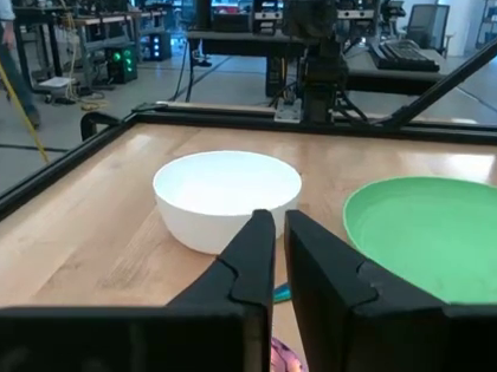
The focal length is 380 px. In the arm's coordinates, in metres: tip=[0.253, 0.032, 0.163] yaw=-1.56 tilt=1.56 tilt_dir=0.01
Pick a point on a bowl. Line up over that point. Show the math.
Bowl: pixel (226, 194)
Where the gripper would land: below the picture
Offset right in the picture ≈ -0.034 m
Offset up in the picture ≈ 0.335 m
Picture right, in the arm's axes = (cos(yaw), sin(yaw)) = (cos(-1.56), sin(-1.56)) = (0.011, -1.000)
Picture up, in the arm's axes = (-sin(yaw), cos(yaw)) = (1.000, 0.011)
Move = offset right × picture right + offset up × picture up = -0.034 × (0.011, -1.000) + 0.335 × (1.000, 0.011) = (0.335, 0.038) m
Target = tip + move = (0.253, 0.032) + (0.335, 0.038) = (0.588, 0.070) m
Length of the move = √(0.335² + 0.038²) = 0.337 m
Lined up before the move (within 0.02 m)? 0.337 ≥ 0.02, so no
